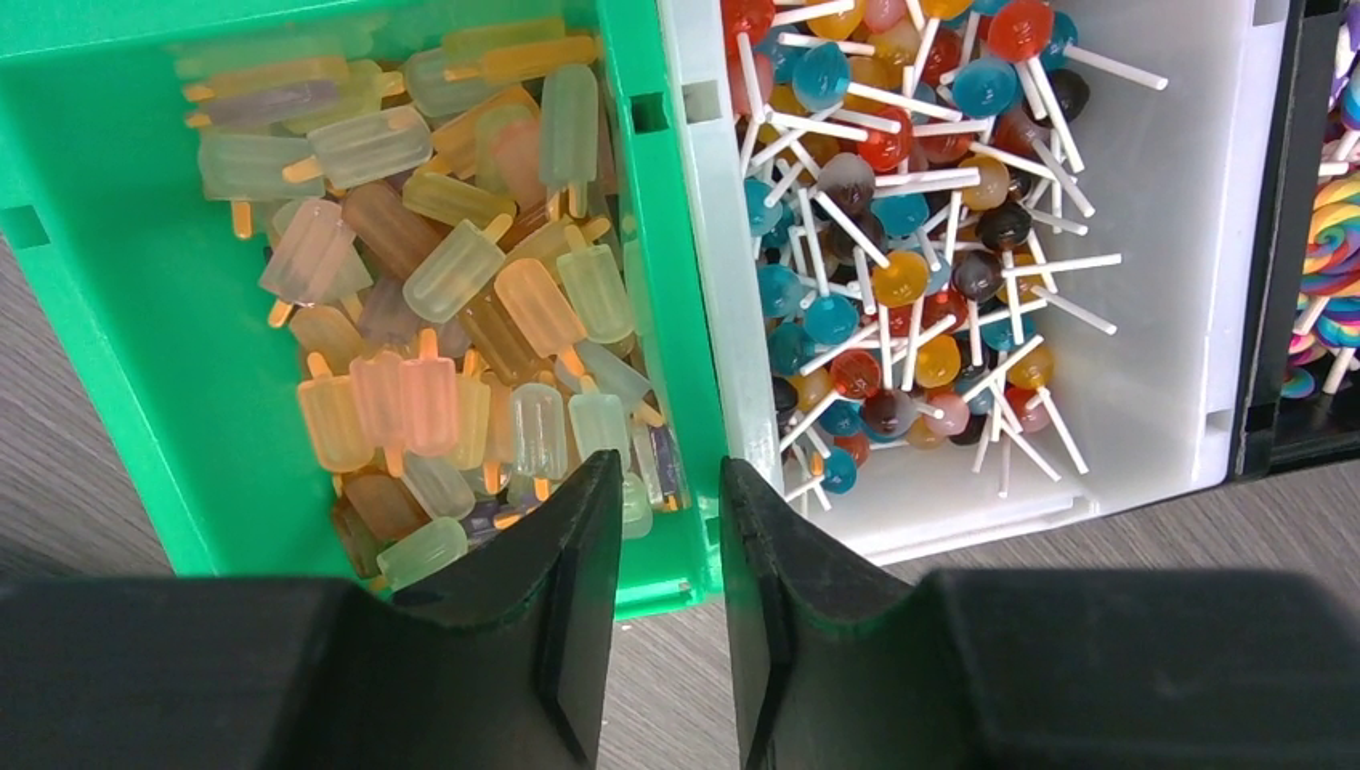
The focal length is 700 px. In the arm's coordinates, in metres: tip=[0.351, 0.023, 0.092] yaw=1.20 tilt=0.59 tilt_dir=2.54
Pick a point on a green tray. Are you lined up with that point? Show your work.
Green tray: pixel (138, 268)
Going straight down, the gripper lands at: (664, 461)
Error right in the picture ≈ -0.105 m
Error up in the picture ≈ 0.044 m
Picture right, in the arm's axes = (cos(yaw), sin(yaw)) = (cos(1.20), sin(1.20)) = (0.362, 0.932)
Picture up, in the arm's axes = (-sin(yaw), cos(yaw)) = (-0.932, 0.362)
Move = error right × picture right + error up × picture up = -0.105 × (0.362, 0.932) + 0.044 × (-0.932, 0.362) = (-0.079, -0.082) m
Target = tip + move = (0.351, 0.023) + (-0.079, -0.082) = (0.272, -0.059) m
Length of the move = √((-0.079)² + (-0.082)²) = 0.114 m
Lined up (within 0.02 m)? 0.114 ≥ 0.02, so no
